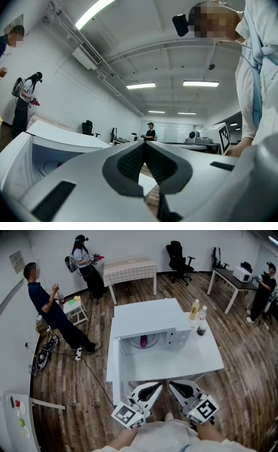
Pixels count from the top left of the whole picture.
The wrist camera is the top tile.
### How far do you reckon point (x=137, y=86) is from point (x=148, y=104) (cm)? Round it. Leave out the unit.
323

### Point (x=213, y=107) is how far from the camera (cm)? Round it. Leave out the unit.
359

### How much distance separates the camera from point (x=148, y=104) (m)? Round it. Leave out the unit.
6.00

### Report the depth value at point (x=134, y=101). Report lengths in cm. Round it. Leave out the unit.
547

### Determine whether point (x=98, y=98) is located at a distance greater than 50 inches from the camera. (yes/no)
Yes

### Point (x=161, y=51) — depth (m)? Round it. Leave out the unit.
1.96

